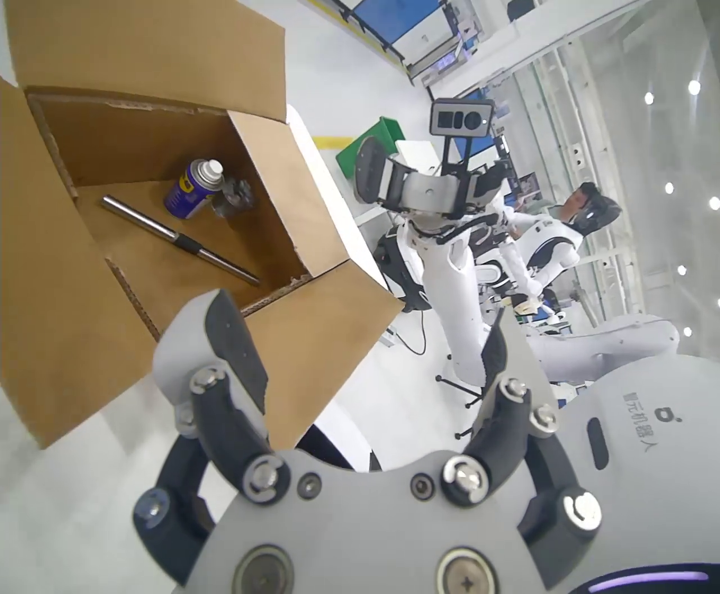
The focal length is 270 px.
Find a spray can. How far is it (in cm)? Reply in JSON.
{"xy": [201, 180], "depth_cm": 33.2}
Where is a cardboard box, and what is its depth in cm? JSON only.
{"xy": [131, 89], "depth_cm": 22.5}
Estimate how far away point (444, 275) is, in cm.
44.1
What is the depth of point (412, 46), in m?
3.933
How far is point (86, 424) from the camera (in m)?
0.264
